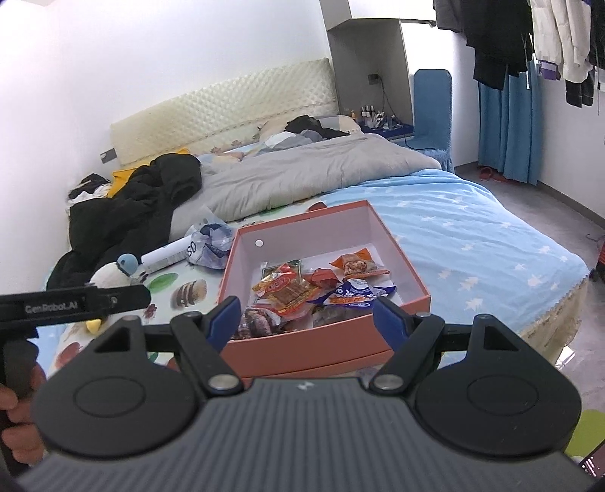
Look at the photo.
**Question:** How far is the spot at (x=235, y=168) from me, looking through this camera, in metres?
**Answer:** Depth: 1.137 metres.

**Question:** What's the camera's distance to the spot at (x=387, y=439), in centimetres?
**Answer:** I'd estimate 3.9 centimetres.

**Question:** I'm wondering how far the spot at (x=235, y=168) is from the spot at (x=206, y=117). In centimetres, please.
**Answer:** Roughly 102.4 centimetres.

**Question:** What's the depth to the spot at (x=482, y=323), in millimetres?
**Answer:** That's 76 millimetres.

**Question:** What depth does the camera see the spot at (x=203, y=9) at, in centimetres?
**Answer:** It's roughly 151.0 centimetres from the lens.

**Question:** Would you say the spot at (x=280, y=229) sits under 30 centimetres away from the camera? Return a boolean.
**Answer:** False

